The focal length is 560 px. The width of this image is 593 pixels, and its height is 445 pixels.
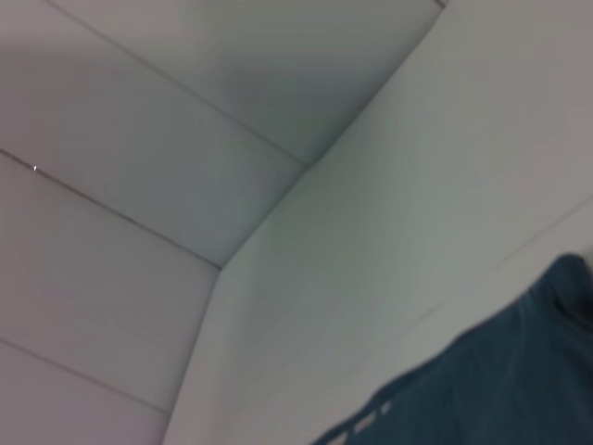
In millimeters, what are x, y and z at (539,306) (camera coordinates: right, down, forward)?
(155, 54, 369)

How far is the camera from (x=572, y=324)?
342 millimetres

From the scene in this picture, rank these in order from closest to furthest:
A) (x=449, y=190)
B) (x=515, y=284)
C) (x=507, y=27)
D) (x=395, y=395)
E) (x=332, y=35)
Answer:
(x=515, y=284), (x=395, y=395), (x=449, y=190), (x=507, y=27), (x=332, y=35)

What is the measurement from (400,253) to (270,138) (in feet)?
1.778

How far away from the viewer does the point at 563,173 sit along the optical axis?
0.434m

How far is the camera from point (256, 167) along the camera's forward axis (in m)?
1.122

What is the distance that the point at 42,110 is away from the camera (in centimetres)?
107.9

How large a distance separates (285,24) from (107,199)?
0.551m

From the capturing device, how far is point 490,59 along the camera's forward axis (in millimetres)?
655

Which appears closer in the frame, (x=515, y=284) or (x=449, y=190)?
(x=515, y=284)

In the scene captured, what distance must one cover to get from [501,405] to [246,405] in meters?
0.464

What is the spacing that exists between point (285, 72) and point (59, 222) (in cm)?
56.1

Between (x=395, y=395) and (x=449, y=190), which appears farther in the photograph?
(x=449, y=190)

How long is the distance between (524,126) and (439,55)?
13.15 inches

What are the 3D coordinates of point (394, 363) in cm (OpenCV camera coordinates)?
(8.1, 12.4, 50.0)

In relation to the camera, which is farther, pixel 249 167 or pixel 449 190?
pixel 249 167

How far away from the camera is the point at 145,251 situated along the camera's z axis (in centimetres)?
123.3

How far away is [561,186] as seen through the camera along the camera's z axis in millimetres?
429

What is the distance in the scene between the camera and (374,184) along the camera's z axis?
766mm

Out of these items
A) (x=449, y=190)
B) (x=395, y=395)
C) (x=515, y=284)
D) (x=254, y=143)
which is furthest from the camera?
(x=254, y=143)

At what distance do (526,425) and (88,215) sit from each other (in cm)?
105.4

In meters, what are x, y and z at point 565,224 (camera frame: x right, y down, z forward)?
(0.187, 0.000, 0.404)

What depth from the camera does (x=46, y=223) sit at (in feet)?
3.728
